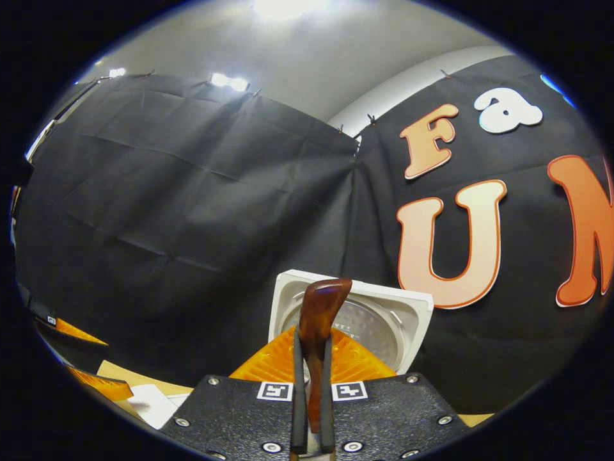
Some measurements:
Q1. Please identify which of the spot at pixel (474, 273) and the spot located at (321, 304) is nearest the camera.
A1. the spot located at (321, 304)

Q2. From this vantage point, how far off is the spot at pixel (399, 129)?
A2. around 68.7 cm

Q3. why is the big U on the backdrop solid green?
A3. It isn't green, the U is a pale peach colour with an orange edge.

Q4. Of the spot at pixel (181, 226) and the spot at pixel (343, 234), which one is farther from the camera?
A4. the spot at pixel (343, 234)

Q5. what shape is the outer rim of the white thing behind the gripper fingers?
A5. Its outer rim is roughly rectangular with rounded corners.

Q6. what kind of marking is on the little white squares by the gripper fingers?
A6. black-and-white fiducial-style tag patterns

